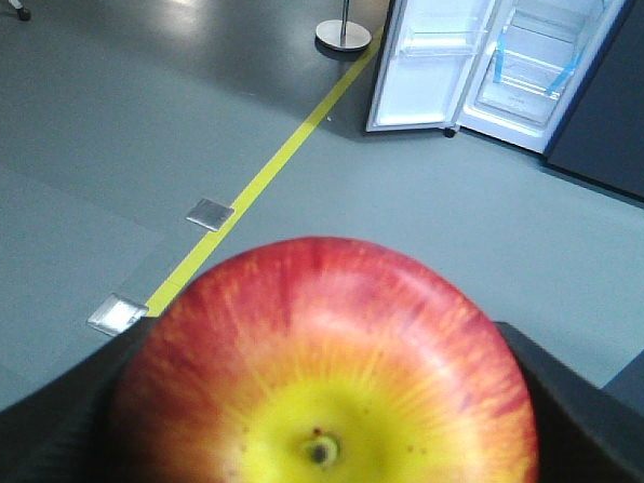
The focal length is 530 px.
Depth estimate for the spot at pixel column 413, row 85, please.
(A) 193 centimeters
(B) 418 centimeters

(A) 193 centimeters

How far back from the lens is the spot at pixel column 25, row 53?
(A) 223 centimeters
(B) 143 centimeters

(A) 223 centimeters

Need depth of the spot at pixel column 307, row 437 from the camera.
(A) 27 centimeters
(B) 18 centimeters
(C) 8 centimeters
(D) 12 centimeters

(C) 8 centimeters

